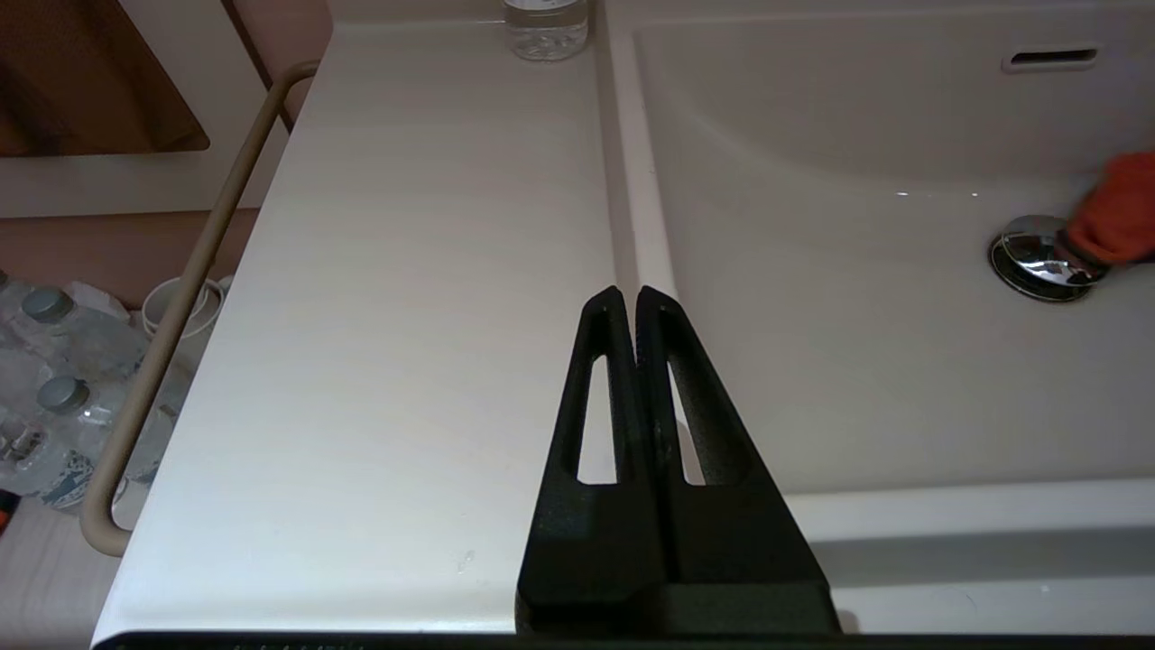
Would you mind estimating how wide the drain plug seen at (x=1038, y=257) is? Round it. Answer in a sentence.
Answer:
The estimated width of the drain plug seen at (x=1038, y=257) is 7cm.
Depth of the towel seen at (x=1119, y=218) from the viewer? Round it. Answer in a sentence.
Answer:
The z-distance from the camera to the towel seen at (x=1119, y=218) is 39cm.
